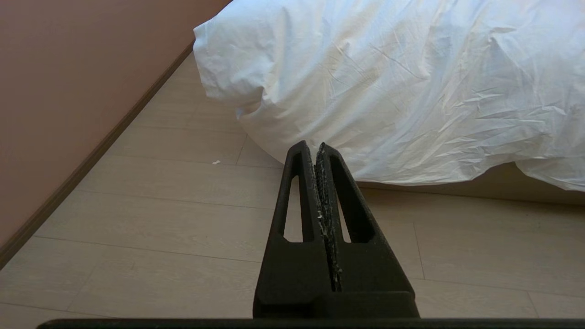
| measured depth of the surface at (62, 161) | 104.8 cm |
| measured depth of the surface at (97, 262) | 88.2 cm |
| measured depth of the surface at (288, 133) | 76.4 cm |
| measured depth of the surface at (481, 78) | 64.2 cm |
| measured depth of the surface at (131, 297) | 80.8 cm |
| measured depth of the surface at (98, 260) | 88.7 cm |
